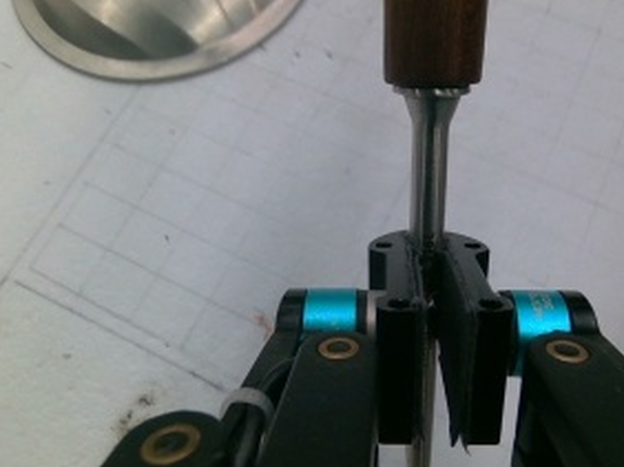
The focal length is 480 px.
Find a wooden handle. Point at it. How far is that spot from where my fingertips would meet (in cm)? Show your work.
Where the fingertips would meet: at (419, 281), depth ≈ 11.4 cm
Wooden handle: at (437, 34), depth ≈ 8.8 cm
Ahead = object depth − fingertip depth = 8.8 − 11.4 = -2.6 cm
Right of the fingertips ≈ 0.1 cm
Down from the fingertips ≈ -4.7 cm
Distance = √(ahead² + right² + down²) = √((-2.6)² + 0.1² + (-4.7)²) = 5.4 cm
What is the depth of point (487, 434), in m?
0.08
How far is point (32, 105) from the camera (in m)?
0.21
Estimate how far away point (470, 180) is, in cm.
19.1
